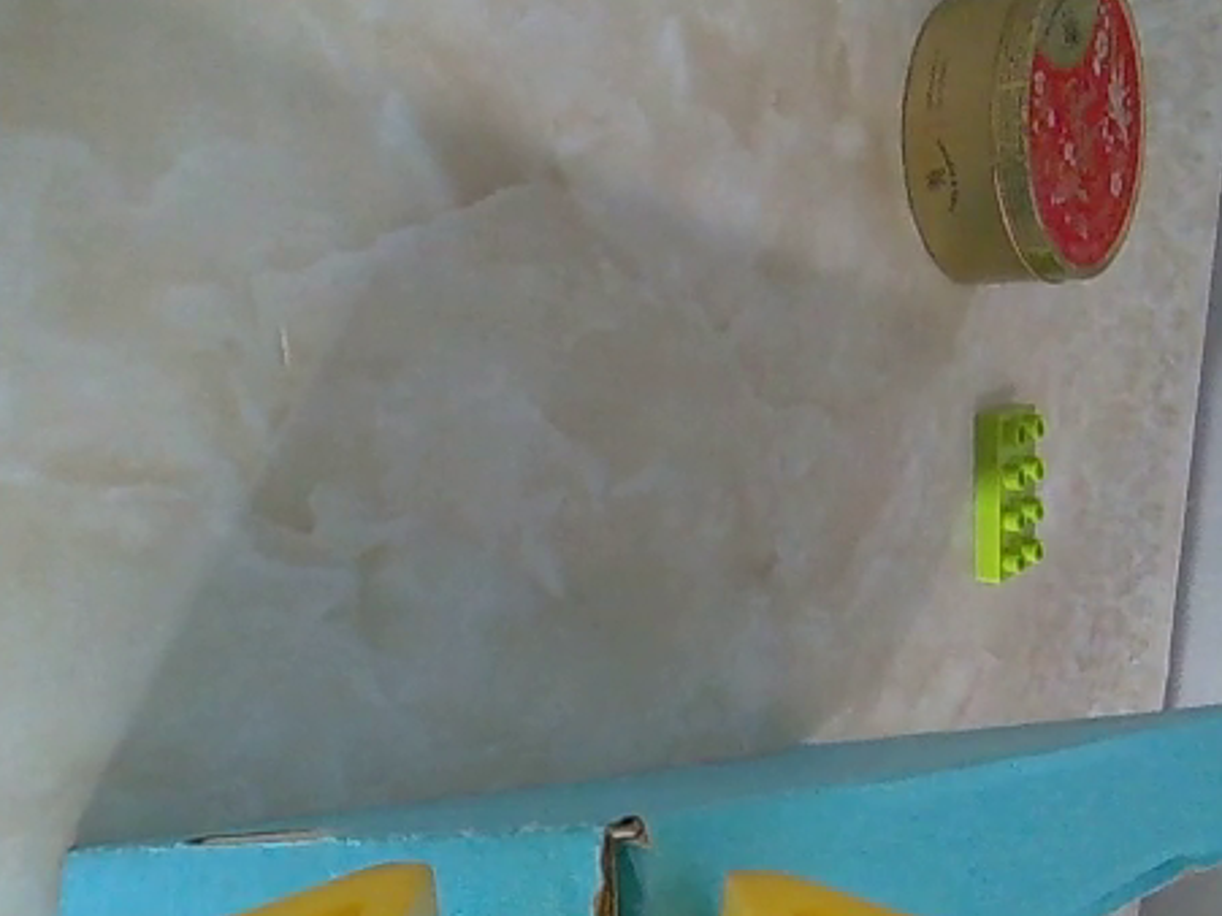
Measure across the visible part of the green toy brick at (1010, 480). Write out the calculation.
Real span ≈ 6.3 cm
Opposite edges: (1010, 405), (1010, 575)
Span in pixels = 575 − 405 = 170 px
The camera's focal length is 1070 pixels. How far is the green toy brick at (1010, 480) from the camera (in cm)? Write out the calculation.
Depth = focal length × real span ÷ span in pixels = 1070 × 6.3 ÷ 170 = 39.7 cm
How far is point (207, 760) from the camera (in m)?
0.196
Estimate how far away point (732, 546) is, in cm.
29.8
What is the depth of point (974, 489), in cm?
39.6
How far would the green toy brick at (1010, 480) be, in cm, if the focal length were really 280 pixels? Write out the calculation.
Depth = focal length × real span ÷ span in pixels = 280 × 6.3 ÷ 170 = 10.4 cm
